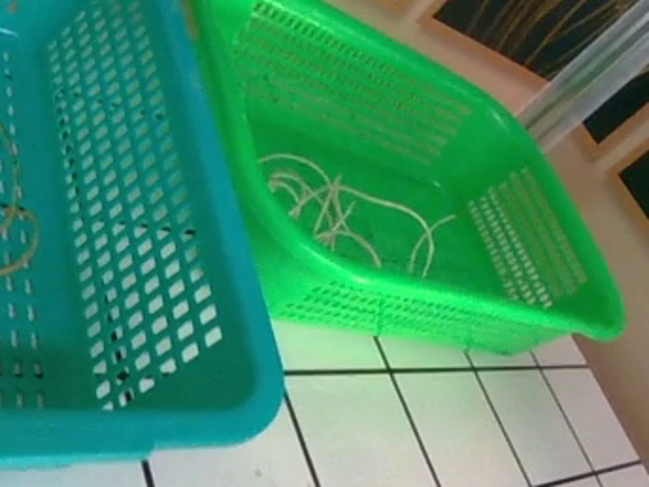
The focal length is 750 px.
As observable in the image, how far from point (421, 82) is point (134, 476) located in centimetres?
41.7

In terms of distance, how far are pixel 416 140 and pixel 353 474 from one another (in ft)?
1.130

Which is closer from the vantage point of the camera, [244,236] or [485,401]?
[244,236]

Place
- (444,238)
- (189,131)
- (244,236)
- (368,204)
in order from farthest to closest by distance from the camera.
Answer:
(444,238) → (368,204) → (189,131) → (244,236)

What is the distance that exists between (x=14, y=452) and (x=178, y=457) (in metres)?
0.164

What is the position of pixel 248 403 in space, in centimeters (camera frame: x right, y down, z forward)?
(-2.7, 5.8, 27.1)

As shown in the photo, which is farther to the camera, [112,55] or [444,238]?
[444,238]

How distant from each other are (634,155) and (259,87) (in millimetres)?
430

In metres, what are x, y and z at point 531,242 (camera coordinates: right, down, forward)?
(0.186, -0.001, 0.658)

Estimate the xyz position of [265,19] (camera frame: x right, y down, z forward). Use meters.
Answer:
(-0.041, -0.159, 0.539)

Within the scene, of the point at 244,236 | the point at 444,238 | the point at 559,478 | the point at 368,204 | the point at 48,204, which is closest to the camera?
the point at 244,236

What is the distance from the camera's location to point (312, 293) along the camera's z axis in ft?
1.398

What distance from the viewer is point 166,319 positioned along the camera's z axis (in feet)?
1.074

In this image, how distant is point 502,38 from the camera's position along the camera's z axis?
73.2 cm

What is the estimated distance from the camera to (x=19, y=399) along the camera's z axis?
0.332 metres

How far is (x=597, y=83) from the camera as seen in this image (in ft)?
2.609

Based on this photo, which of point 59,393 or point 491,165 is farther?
point 491,165

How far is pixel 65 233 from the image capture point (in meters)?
0.392

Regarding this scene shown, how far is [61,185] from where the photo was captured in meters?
0.406

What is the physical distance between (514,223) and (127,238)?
1.354ft

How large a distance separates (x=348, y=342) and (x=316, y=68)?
0.220m

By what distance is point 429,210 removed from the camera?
2.223 feet

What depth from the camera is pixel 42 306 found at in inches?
14.31
